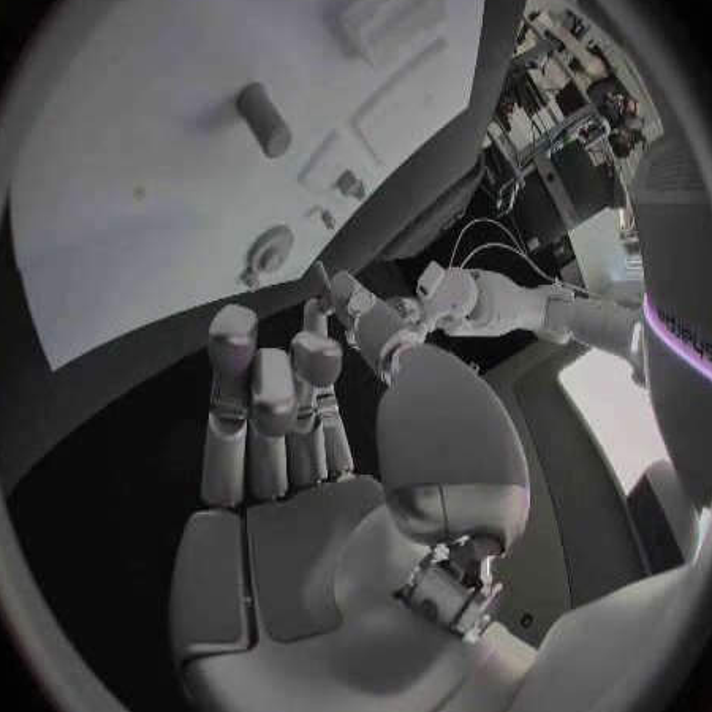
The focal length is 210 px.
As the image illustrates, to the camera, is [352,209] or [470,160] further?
[470,160]

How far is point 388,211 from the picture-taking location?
43.3cm

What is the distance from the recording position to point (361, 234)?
1.507 ft

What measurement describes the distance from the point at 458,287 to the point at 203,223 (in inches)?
14.72

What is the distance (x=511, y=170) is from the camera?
0.675 m

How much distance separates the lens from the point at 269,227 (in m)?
0.206

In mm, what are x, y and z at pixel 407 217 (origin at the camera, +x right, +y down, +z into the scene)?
(157, -337, 586)

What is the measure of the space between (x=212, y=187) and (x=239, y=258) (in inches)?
3.96

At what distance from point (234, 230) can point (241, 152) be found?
0.071m

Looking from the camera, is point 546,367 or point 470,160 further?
point 546,367

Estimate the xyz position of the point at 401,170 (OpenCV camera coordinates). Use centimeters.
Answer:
(7.5, -24.7, 29.8)

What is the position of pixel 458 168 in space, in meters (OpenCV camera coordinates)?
(0.275, -0.403, 0.450)

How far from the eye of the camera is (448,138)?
0.911ft

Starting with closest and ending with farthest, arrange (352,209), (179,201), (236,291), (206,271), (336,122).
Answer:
(179,201)
(336,122)
(206,271)
(236,291)
(352,209)

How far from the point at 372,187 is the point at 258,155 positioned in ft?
0.696

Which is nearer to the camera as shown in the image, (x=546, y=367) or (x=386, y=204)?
(x=386, y=204)

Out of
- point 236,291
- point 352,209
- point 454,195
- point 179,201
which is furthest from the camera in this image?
point 454,195

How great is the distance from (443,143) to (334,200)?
0.230 metres

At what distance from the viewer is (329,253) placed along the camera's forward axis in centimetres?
42.3

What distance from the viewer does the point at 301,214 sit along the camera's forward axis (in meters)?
0.230

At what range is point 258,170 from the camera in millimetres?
134

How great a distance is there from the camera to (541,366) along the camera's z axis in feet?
7.253

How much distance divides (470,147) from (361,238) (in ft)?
1.067
